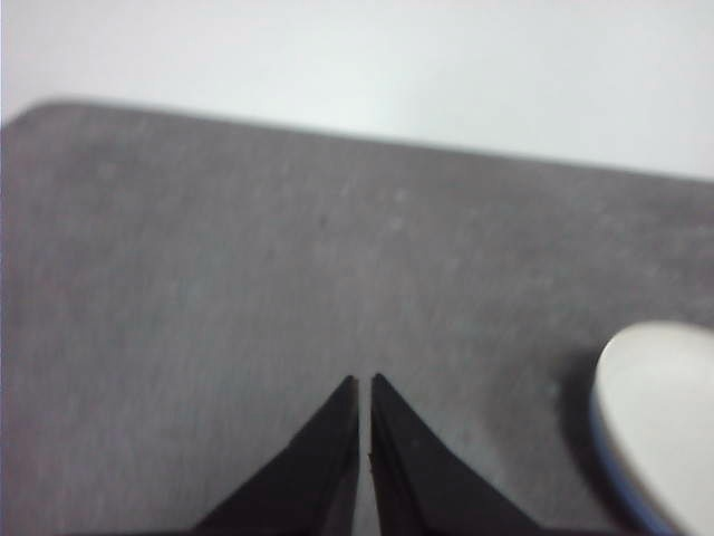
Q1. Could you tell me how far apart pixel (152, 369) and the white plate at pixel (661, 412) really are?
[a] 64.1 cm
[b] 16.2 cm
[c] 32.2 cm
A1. [c] 32.2 cm

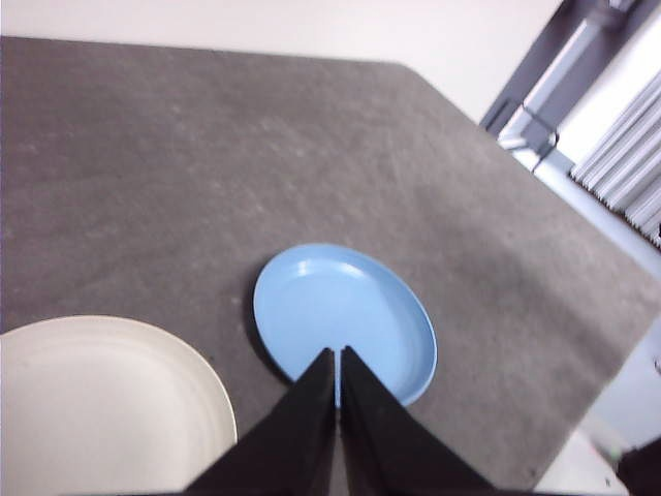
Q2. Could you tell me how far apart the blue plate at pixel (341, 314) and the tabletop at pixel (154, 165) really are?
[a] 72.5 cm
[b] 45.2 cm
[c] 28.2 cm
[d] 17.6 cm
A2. [c] 28.2 cm

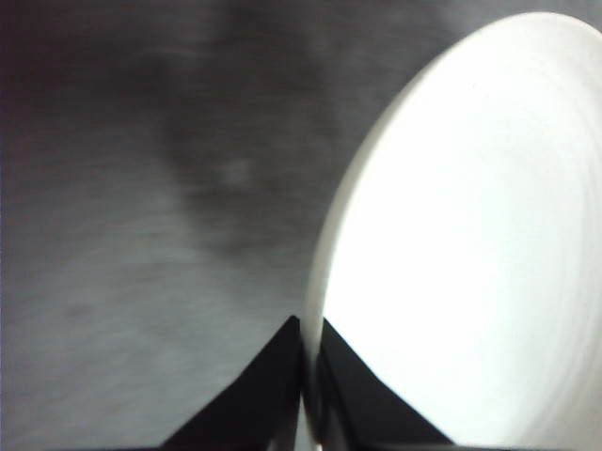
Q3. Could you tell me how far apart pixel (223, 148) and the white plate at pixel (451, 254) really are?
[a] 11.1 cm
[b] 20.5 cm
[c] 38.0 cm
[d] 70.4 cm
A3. [a] 11.1 cm

